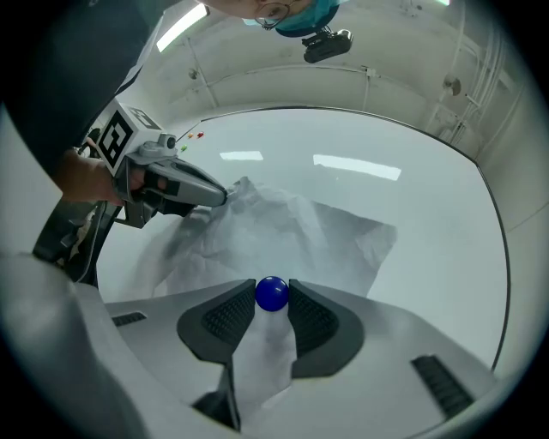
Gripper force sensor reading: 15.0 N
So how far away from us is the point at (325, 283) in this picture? 12.8 centimeters
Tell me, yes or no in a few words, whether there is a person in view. Yes, there is.
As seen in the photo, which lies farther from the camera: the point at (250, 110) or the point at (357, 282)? the point at (250, 110)
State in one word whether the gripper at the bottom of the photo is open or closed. Closed
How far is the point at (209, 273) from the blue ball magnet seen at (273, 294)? 10.4 centimeters
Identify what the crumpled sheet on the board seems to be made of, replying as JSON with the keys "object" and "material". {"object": "crumpled sheet", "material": "paper"}
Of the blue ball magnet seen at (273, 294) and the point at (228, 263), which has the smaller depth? the blue ball magnet seen at (273, 294)
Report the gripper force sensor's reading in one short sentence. The gripper force sensor reads 15.0 N.
